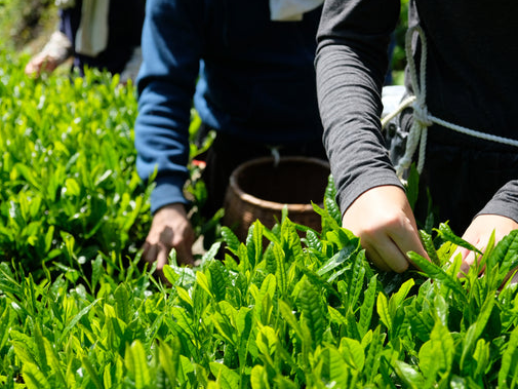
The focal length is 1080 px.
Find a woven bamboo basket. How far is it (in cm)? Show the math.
Position in the image: (275, 192)
Edge pixels: (224, 207), (327, 178)
Size in the image = √((327 - 224)² + (207 - 178)²) = 107 px
Actual size ≈ 24.0 cm
Depth = focal length × actual size / size in the image = 1080 × 24.0 / 107 = 242.2 cm
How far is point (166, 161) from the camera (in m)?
2.220
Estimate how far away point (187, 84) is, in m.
2.354
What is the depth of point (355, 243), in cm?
157.2
